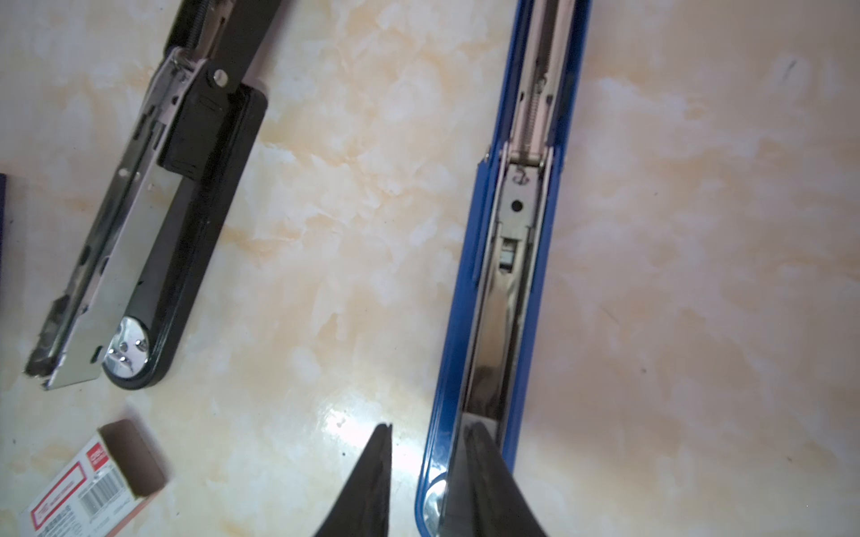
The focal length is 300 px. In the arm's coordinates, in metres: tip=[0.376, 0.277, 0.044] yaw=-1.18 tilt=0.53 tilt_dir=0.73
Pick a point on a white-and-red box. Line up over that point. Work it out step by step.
White-and-red box: pixel (112, 479)
Going straight down, the gripper lands at: (438, 402)
Error right in the image ≈ -0.159 m
Error up in the image ≈ -0.043 m
Image right, in the arm's axes = (cos(yaw), sin(yaw)) = (cos(-1.18), sin(-1.18)) = (0.381, -0.925)
Image up, in the arm's axes = (-sin(yaw), cos(yaw)) = (0.925, 0.381)
Move = error right × image right + error up × image up = -0.159 × (0.381, -0.925) + (-0.043) × (0.925, 0.381) = (-0.100, 0.131) m
Target = tip + move = (0.376, 0.277) + (-0.100, 0.131) = (0.276, 0.408) m
Length of the move = √((-0.100)² + 0.131²) = 0.165 m
Lined up to begin with (within 0.02 m)? 0.165 ≥ 0.02, so no
